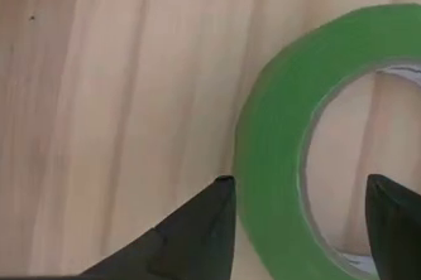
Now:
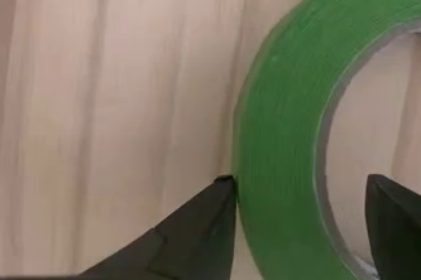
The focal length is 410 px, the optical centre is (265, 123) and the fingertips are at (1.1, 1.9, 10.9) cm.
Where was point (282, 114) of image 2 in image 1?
[275, 128]
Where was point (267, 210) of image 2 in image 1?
[260, 202]
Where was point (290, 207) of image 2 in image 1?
[280, 198]
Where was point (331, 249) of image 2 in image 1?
[311, 236]
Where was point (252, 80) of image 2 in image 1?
[253, 102]
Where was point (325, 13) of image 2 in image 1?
[311, 55]
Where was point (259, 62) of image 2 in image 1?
[260, 89]
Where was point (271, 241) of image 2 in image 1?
[265, 229]
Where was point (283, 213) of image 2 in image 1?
[275, 203]
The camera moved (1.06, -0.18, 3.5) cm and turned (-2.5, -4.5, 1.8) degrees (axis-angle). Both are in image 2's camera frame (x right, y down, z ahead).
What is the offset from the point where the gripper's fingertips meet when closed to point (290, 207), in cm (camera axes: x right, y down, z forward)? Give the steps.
Same point in image 1: (280, 198)
Lens distortion: small
Corrected for the turn = (280, 198) rotated by (2.5, 4.5, -1.8) degrees = (314, 179)
Parallax in y = 179 - 207 = -28 px
Pixels from centre = 179 - 123 = 56 px
Depth = (focal length * move down - pixels from centre * move ahead) / parallax = (410 * (-0.18) - 56 * 3.5) / (-28) = (-73.8 - 196) / (-28) = -269.8 / (-28) = 9.6 cm
Right of the camera = (x - centre x) * depth / focal length = (290 - 265) * 9.6 / 410 = 0.6 cm
Down from the camera = (y - centre y) * depth / focal length = (207 - 123) * 9.6 / 410 = 2.0 cm
From the fingertips = (right, down, depth) - fingertips = (0.6, 2.0, 9.6) - (1.1, 1.9, 10.9) = (-0.5, 0.1, -1.3) cm
Between the fingers? yes
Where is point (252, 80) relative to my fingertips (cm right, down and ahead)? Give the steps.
Same point in image 1: (253, 102)
Lens distortion: small
Corrected for the turn = (253, 102) rotated by (2.5, 4.5, -1.8) degrees = (284, 84)
Parallax in x = 284 - 252 = 32 px
Pixels from centre = 284 - 265 = 19 px
Depth = (focal length * move right - pixels from centre * move ahead) / parallax = (410 * 1.06 - 19 * 3.5) / 32 = (434.6 - 66.5) / 32 = 368.1 / 32 = 11.5 cm
Right of the camera = (x - centre x) * depth / focal length = (252 - 265) * 11.5 / 410 = -0.4 cm
Down from the camera = (y - centre y) * depth / focal length = (80 - 123) * 11.5 / 410 = -1.2 cm
From the fingertips = (right, down, depth) - fingertips = (-0.4, -1.2, 11.5) - (1.1, 1.9, 10.9) = (-1.5, -3.1, 0.6) cm
Between the fingers? no
